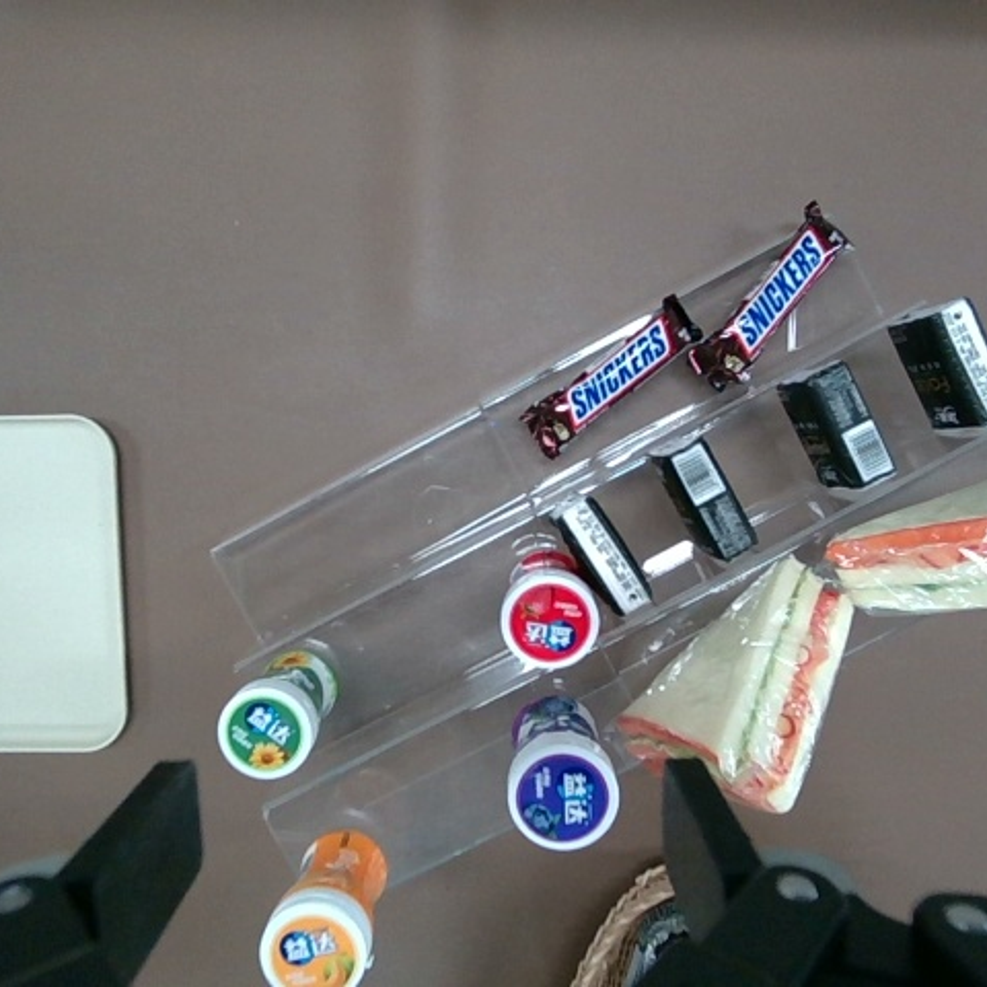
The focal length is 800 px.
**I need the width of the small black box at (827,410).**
Around 45 millimeters

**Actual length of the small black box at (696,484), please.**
Around 73 millimeters

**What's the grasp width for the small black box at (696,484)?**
Around 35 millimeters

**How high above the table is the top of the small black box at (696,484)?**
Around 137 millimeters

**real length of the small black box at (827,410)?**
Around 69 millimeters

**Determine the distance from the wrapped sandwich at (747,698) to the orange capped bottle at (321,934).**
Around 242 millimeters

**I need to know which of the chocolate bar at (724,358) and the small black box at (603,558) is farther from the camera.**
The chocolate bar

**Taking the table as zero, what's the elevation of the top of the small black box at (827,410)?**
Around 140 millimeters

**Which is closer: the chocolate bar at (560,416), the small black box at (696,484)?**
The small black box

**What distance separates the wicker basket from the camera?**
Around 587 millimeters

